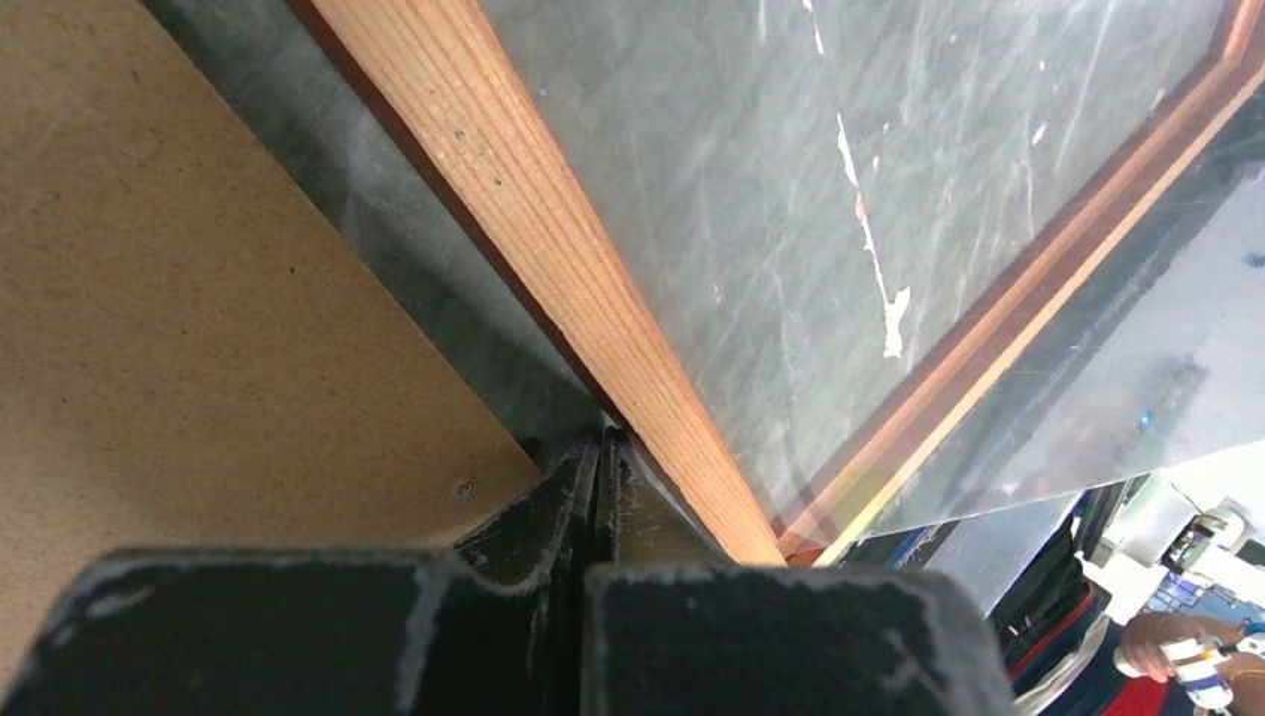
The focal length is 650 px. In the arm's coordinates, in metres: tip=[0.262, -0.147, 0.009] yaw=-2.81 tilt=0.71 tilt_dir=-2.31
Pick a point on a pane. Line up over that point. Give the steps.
Pane: at (745, 112)
Where the gripper would land: (604, 437)
Offset right in the image ≈ 0.037 m
Offset up in the image ≈ 0.068 m
Image right, in the arm's axes = (cos(yaw), sin(yaw)) = (cos(-2.81), sin(-2.81)) = (-0.946, -0.326)
Image up, in the arm's axes = (-sin(yaw), cos(yaw)) = (0.326, -0.946)
Move = offset right · image right + offset up · image up = 0.037 · (-0.946, -0.326) + 0.068 · (0.326, -0.946) = (-0.013, -0.076) m
Target = tip + move = (0.262, -0.147) + (-0.013, -0.076) = (0.249, -0.223) m
Distance to move = √((-0.013)² + (-0.076)²) = 0.077 m
Lined up before moving (within 0.02 m)? 0.077 ≥ 0.02, so no
